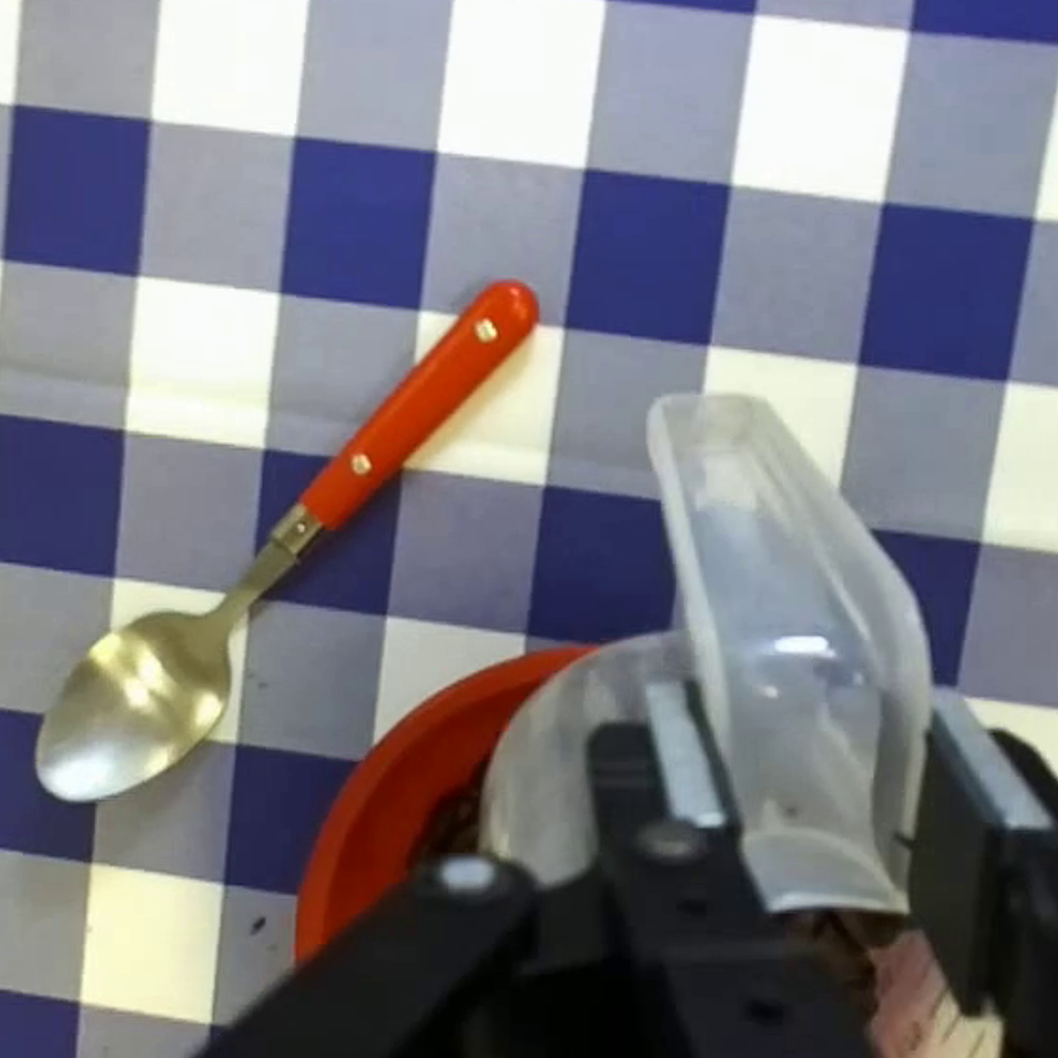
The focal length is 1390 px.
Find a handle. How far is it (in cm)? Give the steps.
Pixel: (502, 314)
Edges: (315, 517), (527, 289)
Span in pixels = sqrt((527 - 315)**2 + (517 - 289)**2) = 311 px
Actual span ~ 8.9 cm
Depth = focal length * actual span / span in pixels = 1390 * 8.9 / 311 = 39.8 cm
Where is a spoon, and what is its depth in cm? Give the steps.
Pixel: (137, 707)
Edges: (48, 791), (534, 304)
Span in pixels = sqrt((534 - 48)**2 + (791 - 304)**2) = 688 px
Actual span ~ 19.7 cm
Depth = focal length * actual span / span in pixels = 1390 * 19.7 / 688 = 39.8 cm
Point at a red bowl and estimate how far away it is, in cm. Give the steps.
Pixel: (434, 751)
Edges: (295, 924), (515, 657)
Span in pixels = sqrt((515 - 295)**2 + (924 - 657)**2) = 346 px
Actual span ~ 9.2 cm
Depth = focal length * actual span / span in pixels = 1390 * 9.2 / 346 = 37.0 cm
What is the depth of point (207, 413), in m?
0.412
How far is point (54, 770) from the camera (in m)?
0.402
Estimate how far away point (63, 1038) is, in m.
0.440
